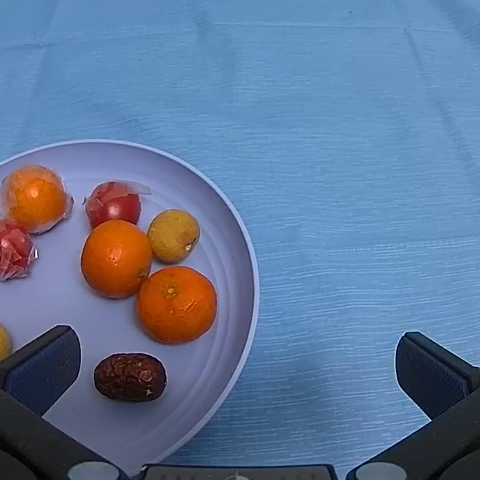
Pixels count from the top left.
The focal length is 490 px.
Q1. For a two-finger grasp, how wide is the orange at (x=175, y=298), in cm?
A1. Around 3.6 centimeters across.

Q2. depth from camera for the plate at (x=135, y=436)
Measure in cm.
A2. Approximately 19.6 centimeters.

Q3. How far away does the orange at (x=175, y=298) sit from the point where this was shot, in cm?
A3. It's about 21.1 centimeters away.

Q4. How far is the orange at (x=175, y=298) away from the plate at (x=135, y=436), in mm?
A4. Approximately 65 millimeters.

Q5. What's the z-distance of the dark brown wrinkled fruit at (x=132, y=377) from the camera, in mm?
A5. 199 millimeters.

